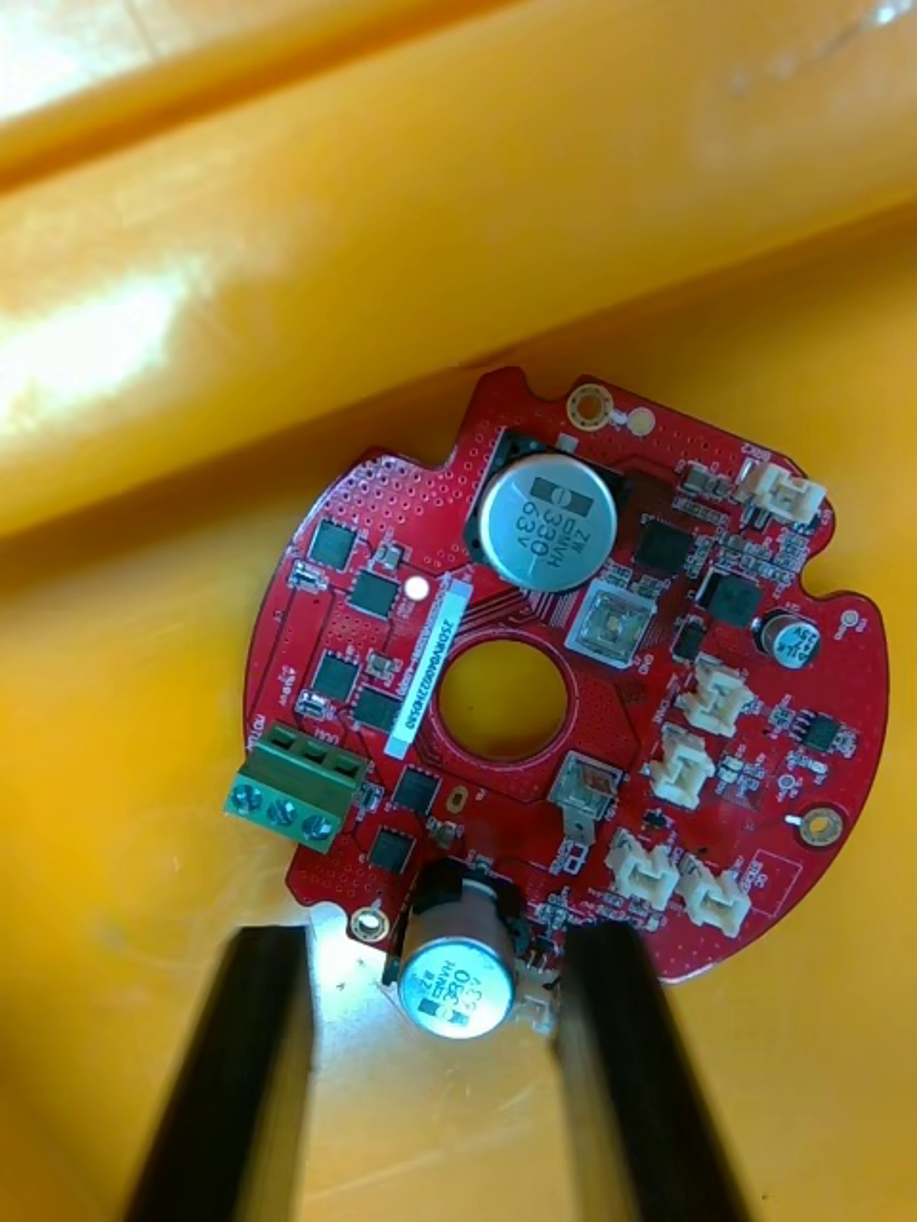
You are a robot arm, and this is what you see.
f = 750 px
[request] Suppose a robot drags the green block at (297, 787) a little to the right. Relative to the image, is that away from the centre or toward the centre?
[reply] Toward the centre
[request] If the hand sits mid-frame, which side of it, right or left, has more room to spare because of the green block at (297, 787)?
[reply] Right
